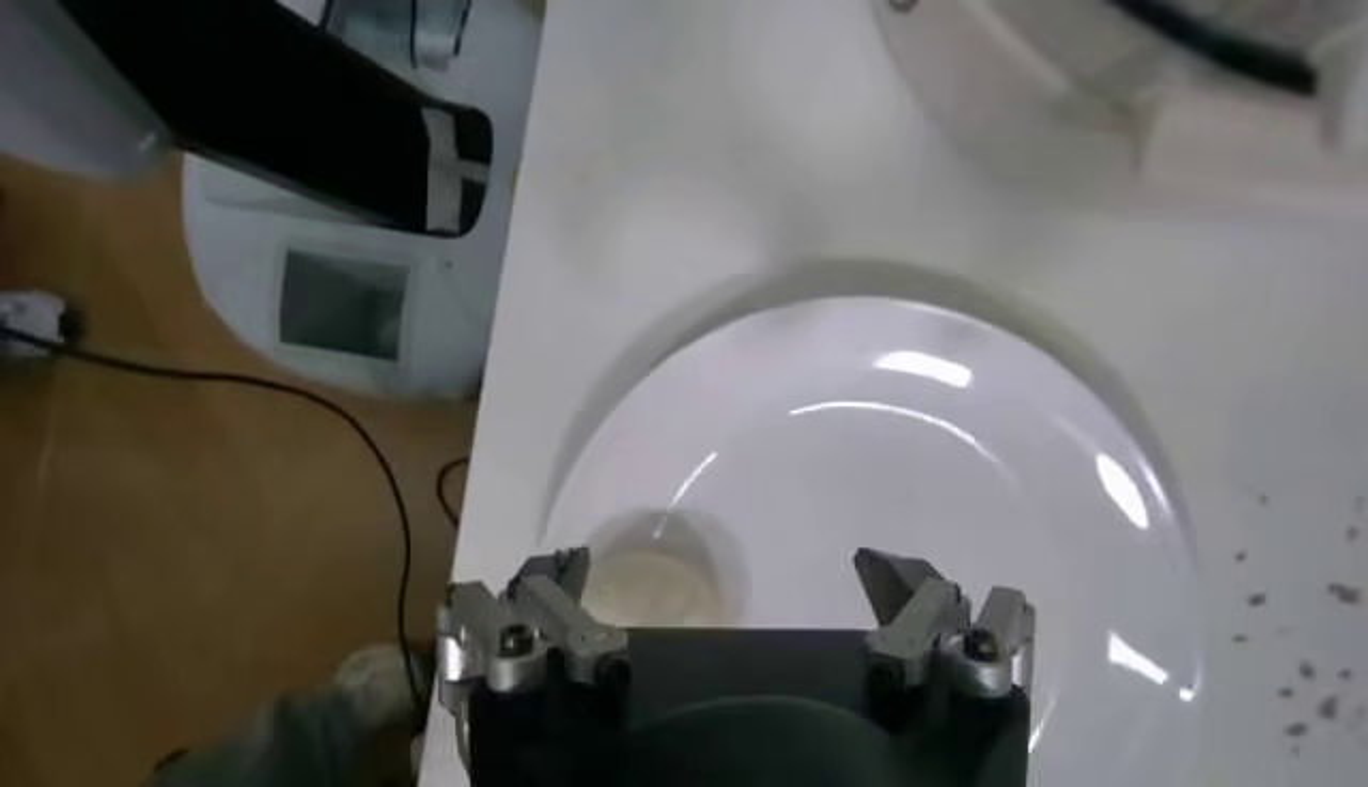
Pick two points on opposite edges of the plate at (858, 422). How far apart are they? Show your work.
True size ~ 29.8 cm
Opposite edges: (620, 402), (1202, 627)
Size in pixels = sqrt((1202 - 620)**2 + (627 - 402)**2) = 624 px
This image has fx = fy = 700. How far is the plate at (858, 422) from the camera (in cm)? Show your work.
Depth = focal length * true size / size in pixels = 700 * 29.8 / 624 = 33.4 cm
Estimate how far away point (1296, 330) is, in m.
0.352
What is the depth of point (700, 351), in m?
0.339
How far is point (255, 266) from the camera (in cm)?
92.5
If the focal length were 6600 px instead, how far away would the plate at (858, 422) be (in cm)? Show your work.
Depth = focal length * true size / size in pixels = 6600 * 29.8 / 624 = 315.2 cm
